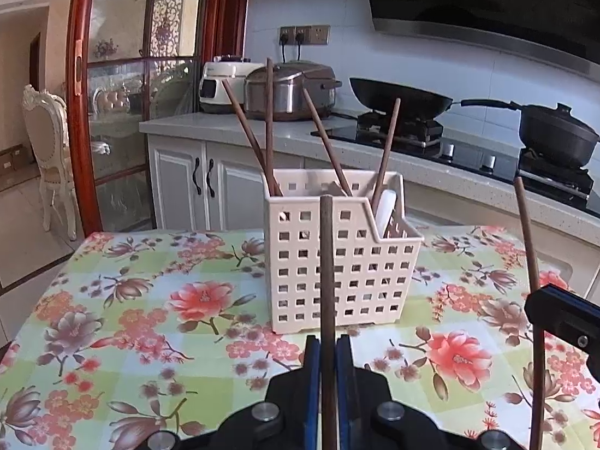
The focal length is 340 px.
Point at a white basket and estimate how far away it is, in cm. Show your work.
Pixel: (373, 267)
Opposite edges: (265, 251), (420, 247)
Span in the image = √((420 - 265)² + (251 - 247)²) = 155 px
Actual span ≈ 14.7 cm
Depth = focal length × actual span / span in the image = 340 × 14.7 / 155 = 32.2 cm
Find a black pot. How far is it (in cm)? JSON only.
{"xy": [555, 135], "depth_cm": 64.6}
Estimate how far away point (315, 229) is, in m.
0.284
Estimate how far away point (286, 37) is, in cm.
126.6
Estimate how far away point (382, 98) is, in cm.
83.0
